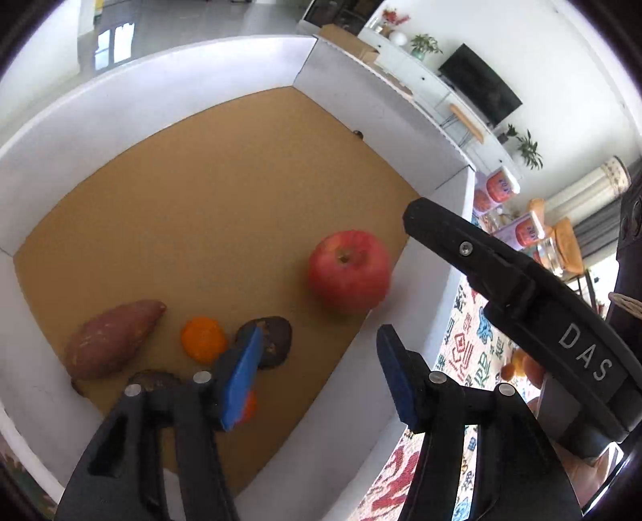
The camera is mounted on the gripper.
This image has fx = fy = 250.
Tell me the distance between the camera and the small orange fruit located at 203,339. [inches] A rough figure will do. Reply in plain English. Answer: Its depth is about 6 inches.
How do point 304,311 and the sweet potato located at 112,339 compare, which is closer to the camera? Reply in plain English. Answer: The sweet potato located at 112,339, it seems.
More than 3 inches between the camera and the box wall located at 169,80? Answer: yes
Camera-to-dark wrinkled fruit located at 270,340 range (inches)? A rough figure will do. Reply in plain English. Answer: 6 inches or so.
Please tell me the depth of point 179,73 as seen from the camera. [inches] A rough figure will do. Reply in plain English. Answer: It's about 6 inches away.
